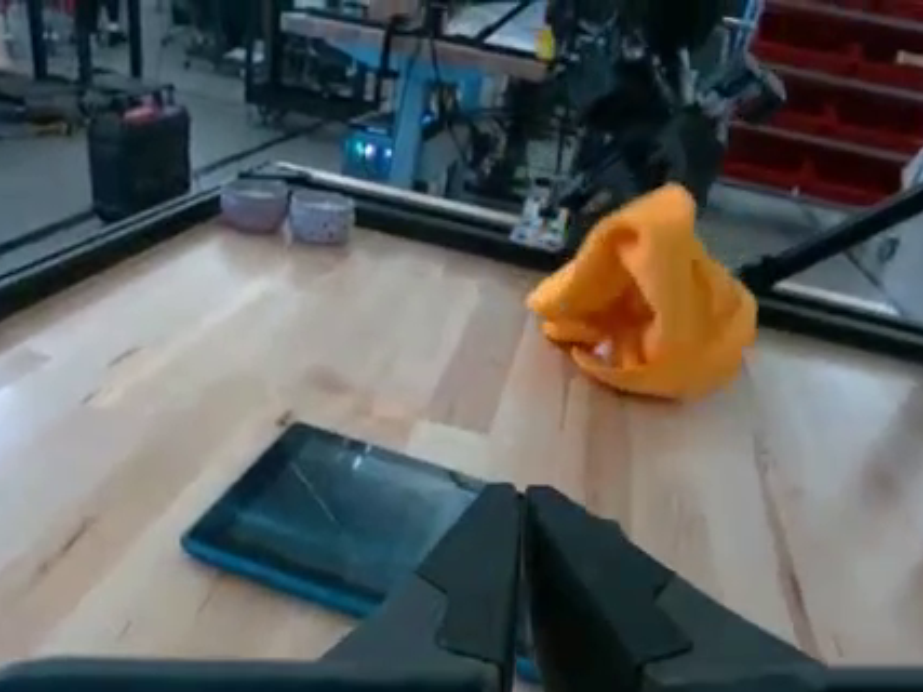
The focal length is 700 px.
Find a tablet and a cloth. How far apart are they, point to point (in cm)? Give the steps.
Tablet: at (329, 520), depth ~ 34.3 cm
Cloth: at (647, 310), depth ~ 50.5 cm
Gap in the image plane ~ 23.5 cm
Depth gap = 50.5 - 34.3 = 16.2 cm
Distance = sqrt(gap in the image plane**2 + depth gap**2) = sqrt(23.5**2 + 16.2**2) = 28.5 cm
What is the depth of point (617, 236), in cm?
48.2
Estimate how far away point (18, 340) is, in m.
0.436
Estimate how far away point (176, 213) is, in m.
0.631
